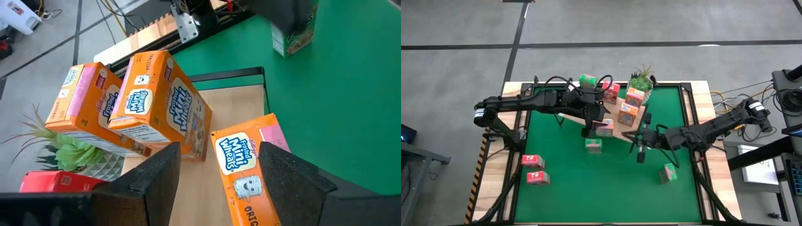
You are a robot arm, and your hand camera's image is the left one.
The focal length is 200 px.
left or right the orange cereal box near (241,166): right
